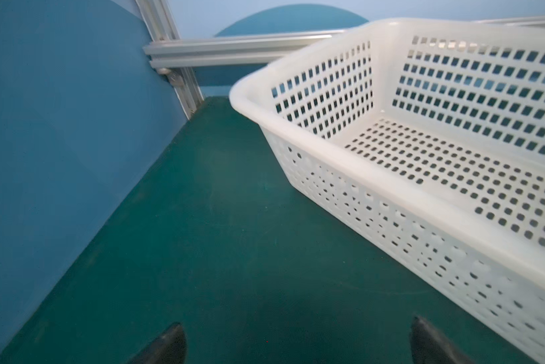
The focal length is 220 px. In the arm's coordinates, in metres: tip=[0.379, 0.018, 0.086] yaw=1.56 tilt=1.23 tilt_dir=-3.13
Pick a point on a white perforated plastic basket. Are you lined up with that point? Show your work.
White perforated plastic basket: at (243, 95)
Spot straight below the gripper: (303, 354)
Error right in the image ≈ -0.042 m
Error up in the image ≈ 0.154 m
Image right, in the arm's axes = (cos(yaw), sin(yaw)) = (cos(1.56), sin(1.56)) = (0.011, 1.000)
Image up, in the arm's axes = (-sin(yaw), cos(yaw)) = (-1.000, 0.011)
Move = error right · image right + error up · image up = -0.042 · (0.011, 1.000) + 0.154 · (-1.000, 0.011) = (-0.154, -0.040) m
Goal = tip + move = (0.379, 0.018) + (-0.154, -0.040) = (0.225, -0.022) m
Length of the move = √((-0.154)² + (-0.040)²) = 0.159 m
Lined up (within 0.02 m)? 0.159 ≥ 0.02, so no
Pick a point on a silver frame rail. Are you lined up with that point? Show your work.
Silver frame rail: at (222, 46)
Spot straight below the gripper: (303, 354)
Error right in the image ≈ -0.111 m
Error up in the image ≈ 0.359 m
Image right, in the arm's axes = (cos(yaw), sin(yaw)) = (cos(1.56), sin(1.56)) = (0.011, 1.000)
Image up, in the arm's axes = (-sin(yaw), cos(yaw)) = (-1.000, 0.011)
Move = error right · image right + error up · image up = -0.111 · (0.011, 1.000) + 0.359 · (-1.000, 0.011) = (-0.360, -0.107) m
Goal = tip + move = (0.379, 0.018) + (-0.360, -0.107) = (0.019, -0.089) m
Length of the move = √((-0.360)² + (-0.107)²) = 0.376 m
Lined up (within 0.02 m)? 0.376 ≥ 0.02, so no
